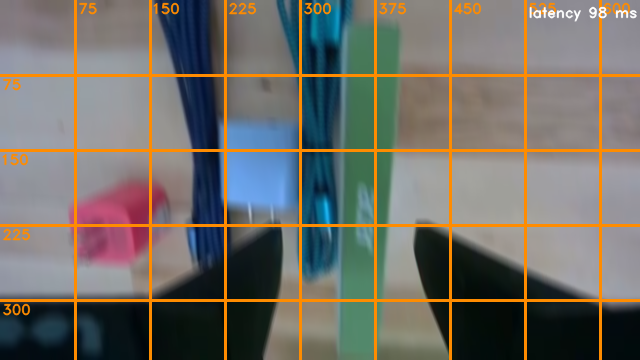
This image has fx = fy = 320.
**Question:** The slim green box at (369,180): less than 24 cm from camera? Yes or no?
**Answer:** Yes.

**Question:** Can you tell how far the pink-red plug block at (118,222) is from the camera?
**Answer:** About 16.7 cm from the camera.

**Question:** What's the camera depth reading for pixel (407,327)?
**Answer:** 22.0 cm.

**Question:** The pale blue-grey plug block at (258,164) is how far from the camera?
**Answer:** Maybe 16.3 cm.

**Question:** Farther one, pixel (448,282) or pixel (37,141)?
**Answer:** I think pixel (37,141).

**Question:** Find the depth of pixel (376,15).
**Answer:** Looks like 16.2 cm.

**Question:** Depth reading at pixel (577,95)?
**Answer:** 16.7 cm.

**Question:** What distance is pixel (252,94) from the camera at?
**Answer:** 17.9 cm or so.

